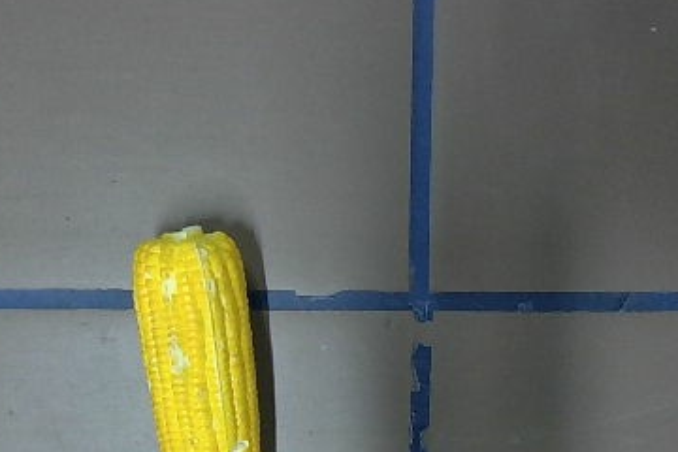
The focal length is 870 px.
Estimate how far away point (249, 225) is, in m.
0.427
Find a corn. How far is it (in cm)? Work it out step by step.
Position in the image: (189, 283)
Endpoints: (154, 420), (257, 407)
Size in pixels = sqrt((257 - 154)^2 + (420 - 407)^2) = 104 px
Physical size: about 4.7 cm
Distance = focal length * physical size / size in pixels = 870 * 4.7 / 104 = 39.3 cm
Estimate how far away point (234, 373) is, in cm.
39.9
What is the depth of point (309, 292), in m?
0.435
